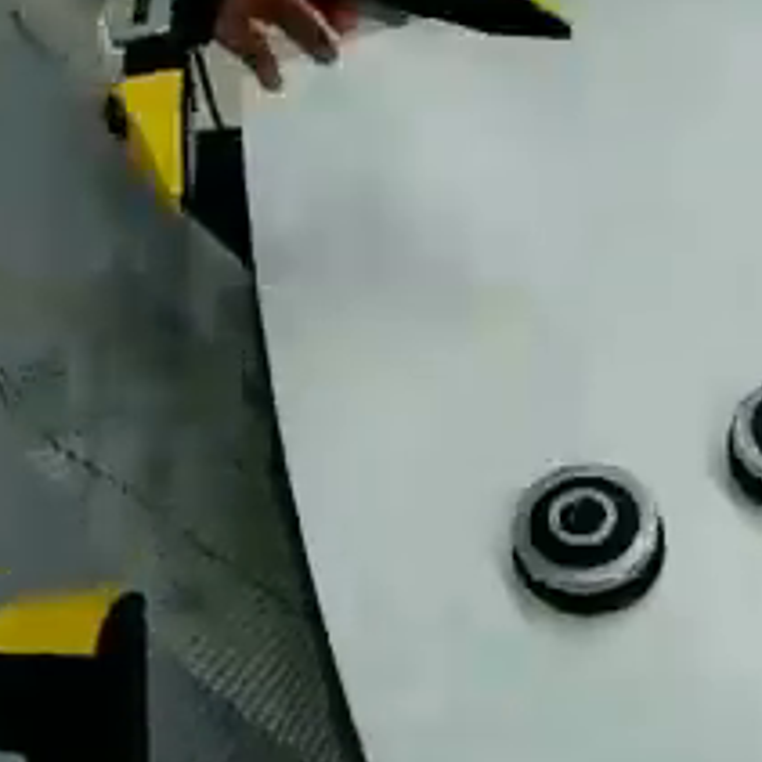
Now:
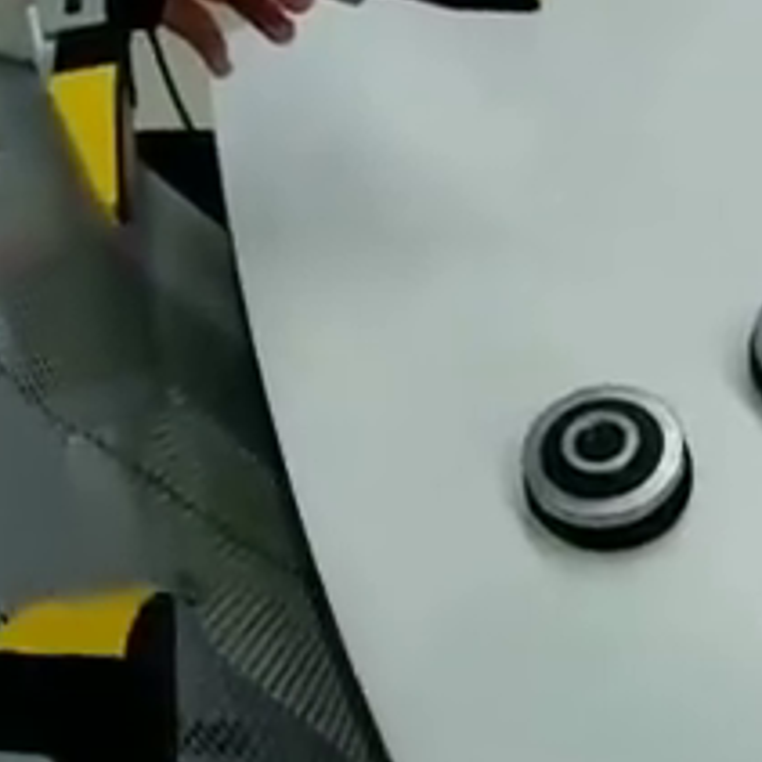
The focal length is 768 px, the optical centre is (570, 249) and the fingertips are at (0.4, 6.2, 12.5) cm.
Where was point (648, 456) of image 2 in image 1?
[625, 533]
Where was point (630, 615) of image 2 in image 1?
[604, 677]
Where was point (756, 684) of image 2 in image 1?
[716, 754]
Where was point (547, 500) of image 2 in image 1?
[532, 565]
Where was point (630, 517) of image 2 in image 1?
[606, 586]
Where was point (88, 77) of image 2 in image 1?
[155, 80]
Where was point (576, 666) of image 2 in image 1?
[546, 727]
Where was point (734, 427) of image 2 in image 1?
[709, 512]
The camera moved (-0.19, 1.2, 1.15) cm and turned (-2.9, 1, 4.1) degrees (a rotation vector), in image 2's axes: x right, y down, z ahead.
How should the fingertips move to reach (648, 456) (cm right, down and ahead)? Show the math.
Match in image 1: (625, 533)
Lens distortion: too large to triangulate
Depth by eye ≈ 18.6 cm
Right of the camera ≈ 1.9 cm
Down from the camera ≈ 5.2 cm
Offset = (right, down, depth) - fingertips = (1.9, 5.2, 18.6) - (0.4, 6.2, 12.5) = (1.5, -1.0, 6.1) cm
Is that point where the fingertips would close? no
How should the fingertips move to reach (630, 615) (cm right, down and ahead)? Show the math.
Match in image 1: (604, 677)
Lens distortion: too large to triangulate
Depth by eye ≈ 17.0 cm
Right of the camera ≈ 1.4 cm
Down from the camera ≈ 8.8 cm
Offset = (right, down, depth) - fingertips = (1.4, 8.8, 17.0) - (0.4, 6.2, 12.5) = (1.0, 2.6, 4.5) cm
Is that point where the fingertips would close? no
